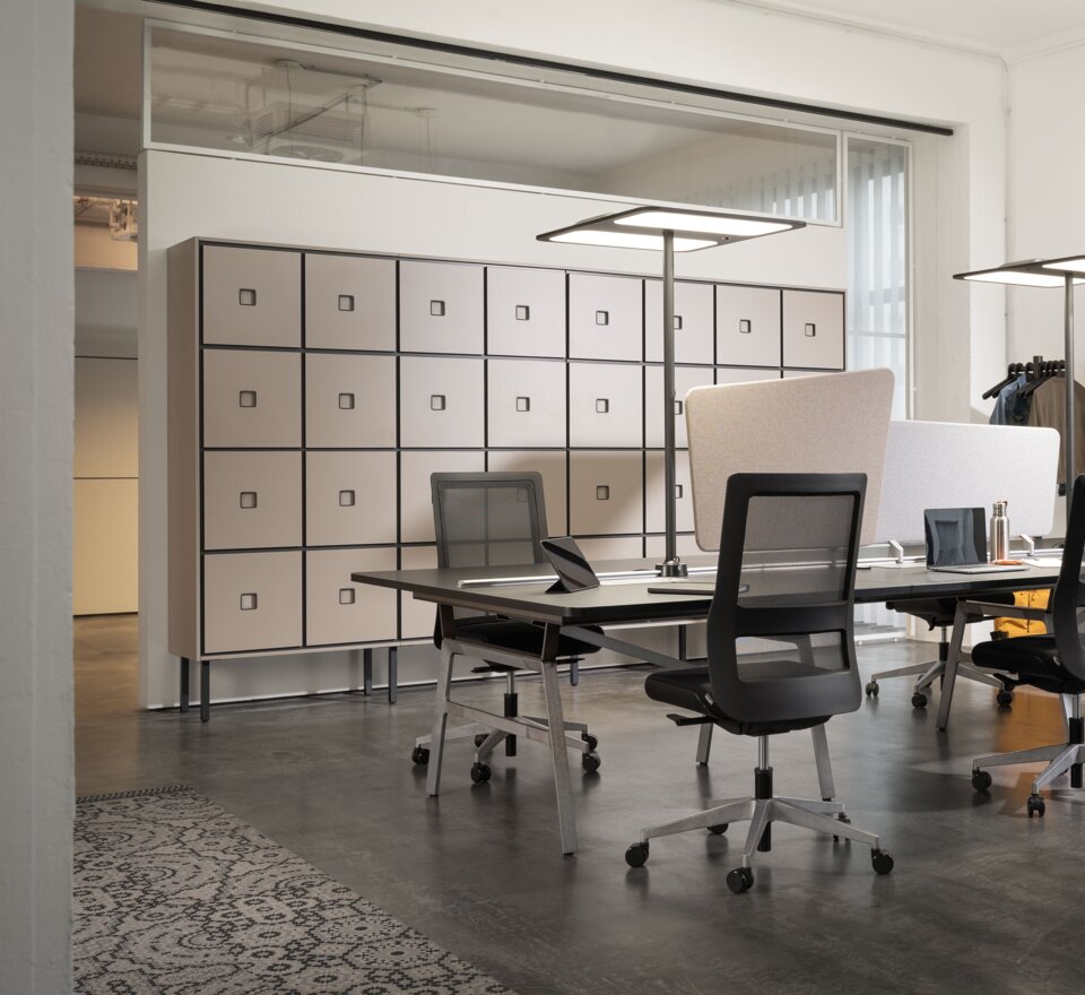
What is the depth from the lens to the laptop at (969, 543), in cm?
446.5
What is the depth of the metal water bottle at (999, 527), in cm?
460.5
